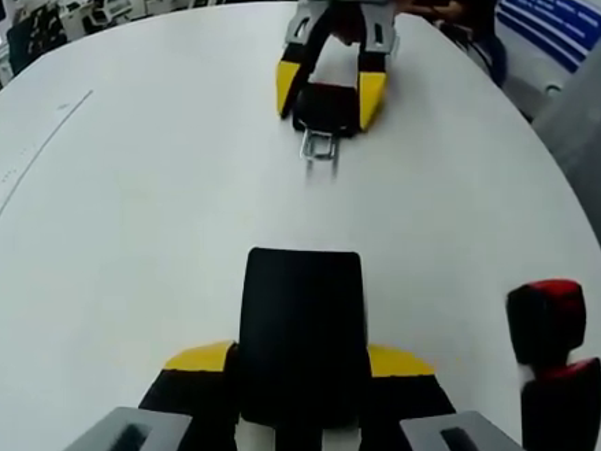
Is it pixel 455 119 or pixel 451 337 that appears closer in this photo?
pixel 451 337

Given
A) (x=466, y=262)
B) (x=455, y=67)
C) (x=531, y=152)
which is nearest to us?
(x=466, y=262)

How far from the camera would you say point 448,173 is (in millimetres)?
204

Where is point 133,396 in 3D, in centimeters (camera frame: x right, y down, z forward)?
(-8.4, 8.9, 11.1)

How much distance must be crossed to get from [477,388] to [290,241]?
0.137 meters

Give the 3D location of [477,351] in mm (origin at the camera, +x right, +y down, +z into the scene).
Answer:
(97, 71, 127)

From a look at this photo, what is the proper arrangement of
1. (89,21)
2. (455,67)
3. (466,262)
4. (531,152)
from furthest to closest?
(89,21) > (455,67) > (531,152) > (466,262)

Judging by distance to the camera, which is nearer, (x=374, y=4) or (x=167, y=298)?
(x=167, y=298)

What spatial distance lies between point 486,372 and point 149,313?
18.7cm

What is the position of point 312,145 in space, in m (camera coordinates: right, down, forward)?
(0.010, -0.060, 0.215)

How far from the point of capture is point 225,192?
0.187 m

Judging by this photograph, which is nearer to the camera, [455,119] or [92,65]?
[455,119]

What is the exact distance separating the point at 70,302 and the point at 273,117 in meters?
0.214

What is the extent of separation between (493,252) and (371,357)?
0.127m

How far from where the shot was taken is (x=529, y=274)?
152mm

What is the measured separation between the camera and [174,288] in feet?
0.484

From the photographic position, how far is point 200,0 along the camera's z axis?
65.75 inches

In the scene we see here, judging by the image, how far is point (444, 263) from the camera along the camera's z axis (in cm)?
15.9

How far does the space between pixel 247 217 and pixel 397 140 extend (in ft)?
0.457

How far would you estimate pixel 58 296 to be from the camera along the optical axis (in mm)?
136

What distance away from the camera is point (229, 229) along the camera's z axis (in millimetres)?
171

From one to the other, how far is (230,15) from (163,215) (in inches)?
20.60

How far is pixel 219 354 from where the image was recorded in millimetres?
95
